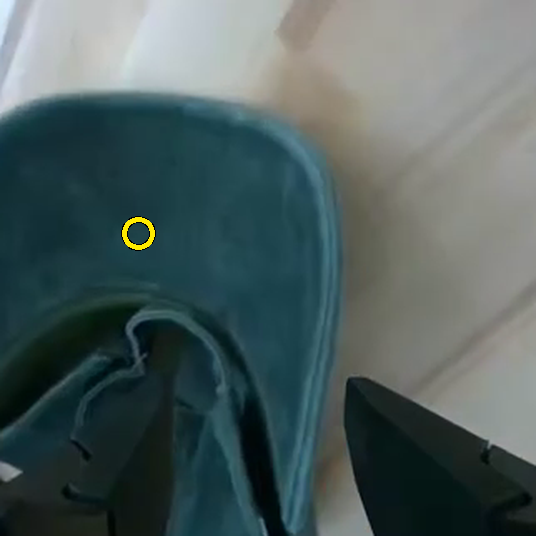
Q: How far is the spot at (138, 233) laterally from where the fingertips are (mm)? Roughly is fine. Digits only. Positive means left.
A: 42
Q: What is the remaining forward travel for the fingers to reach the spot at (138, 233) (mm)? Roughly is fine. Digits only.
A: 113
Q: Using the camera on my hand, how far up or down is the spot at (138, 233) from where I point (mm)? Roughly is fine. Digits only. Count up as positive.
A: 9
